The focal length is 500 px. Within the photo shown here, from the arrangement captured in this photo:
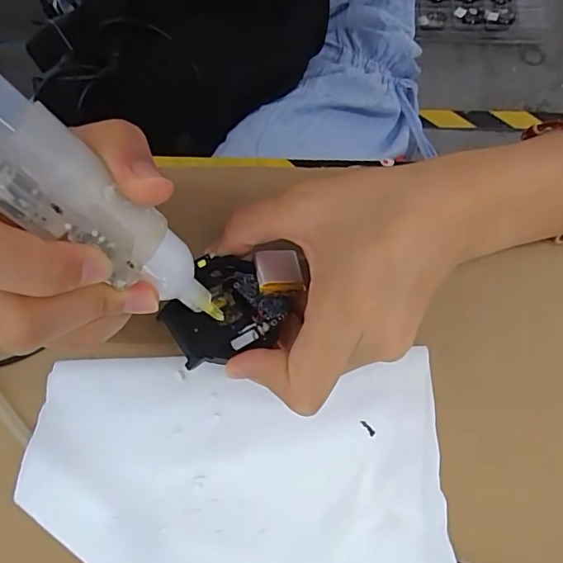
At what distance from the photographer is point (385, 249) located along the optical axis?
0.605ft

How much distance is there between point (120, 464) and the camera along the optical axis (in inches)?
8.90

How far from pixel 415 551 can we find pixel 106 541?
135 mm

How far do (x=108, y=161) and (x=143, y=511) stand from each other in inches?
6.11

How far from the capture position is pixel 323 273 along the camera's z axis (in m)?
0.183

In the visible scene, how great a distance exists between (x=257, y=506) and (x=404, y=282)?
0.125m

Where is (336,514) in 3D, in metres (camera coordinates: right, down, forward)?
(0.025, 0.105, 0.226)

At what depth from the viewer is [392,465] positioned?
0.751 feet

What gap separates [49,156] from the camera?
0.146 meters

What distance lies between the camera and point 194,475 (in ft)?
0.757

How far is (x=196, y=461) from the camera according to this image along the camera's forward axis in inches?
9.13

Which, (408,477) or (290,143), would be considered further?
(290,143)

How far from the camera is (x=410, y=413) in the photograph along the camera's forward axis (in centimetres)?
23.3

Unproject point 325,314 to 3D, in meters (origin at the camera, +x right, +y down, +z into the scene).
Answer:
(0.015, 0.011, 0.174)

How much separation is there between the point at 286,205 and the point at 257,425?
0.104m

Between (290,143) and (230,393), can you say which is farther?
(290,143)

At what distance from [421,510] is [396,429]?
0.116ft

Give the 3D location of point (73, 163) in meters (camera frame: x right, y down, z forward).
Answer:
(-0.062, -0.035, 0.150)

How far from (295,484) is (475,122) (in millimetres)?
1016

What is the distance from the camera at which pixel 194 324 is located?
0.215m

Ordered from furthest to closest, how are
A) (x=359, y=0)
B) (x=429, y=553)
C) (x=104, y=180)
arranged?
(x=359, y=0) → (x=429, y=553) → (x=104, y=180)

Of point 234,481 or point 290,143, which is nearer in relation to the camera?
point 234,481

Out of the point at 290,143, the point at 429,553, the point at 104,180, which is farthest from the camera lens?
the point at 290,143
